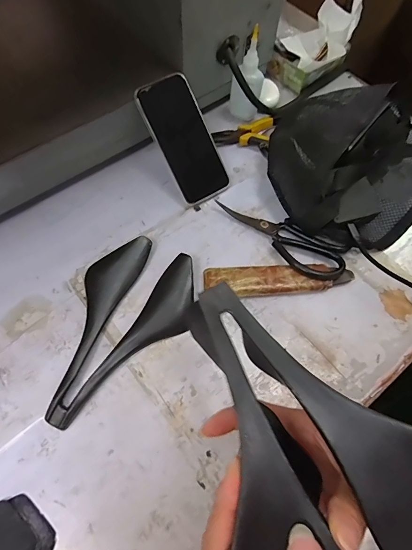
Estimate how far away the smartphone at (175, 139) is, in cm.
48.0
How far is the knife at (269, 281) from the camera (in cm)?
44.3
